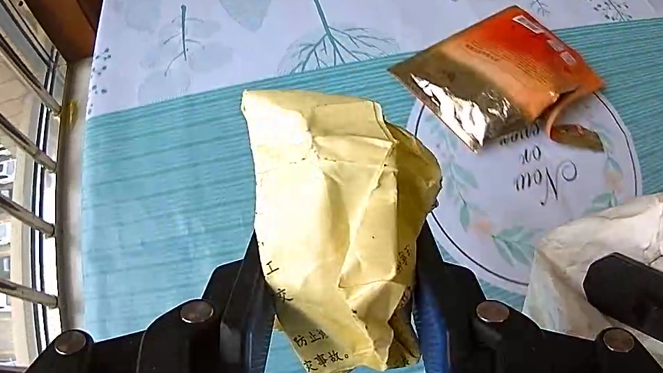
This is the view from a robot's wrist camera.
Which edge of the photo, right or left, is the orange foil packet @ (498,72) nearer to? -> Right.
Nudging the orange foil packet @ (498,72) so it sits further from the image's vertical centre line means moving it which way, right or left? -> Right.
